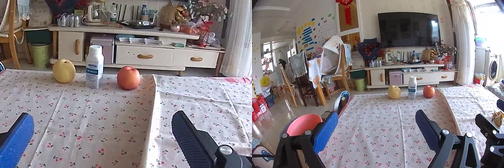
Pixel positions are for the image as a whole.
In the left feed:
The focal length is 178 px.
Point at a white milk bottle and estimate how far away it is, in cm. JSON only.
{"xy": [94, 66], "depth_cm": 54.9}
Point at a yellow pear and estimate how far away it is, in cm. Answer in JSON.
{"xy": [63, 71], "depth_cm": 57.5}
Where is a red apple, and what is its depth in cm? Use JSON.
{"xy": [128, 78], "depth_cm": 55.6}
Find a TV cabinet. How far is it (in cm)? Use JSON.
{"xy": [132, 47], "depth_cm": 160.4}
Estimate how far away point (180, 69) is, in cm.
166.2
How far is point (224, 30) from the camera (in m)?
1.66
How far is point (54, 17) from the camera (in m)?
1.68
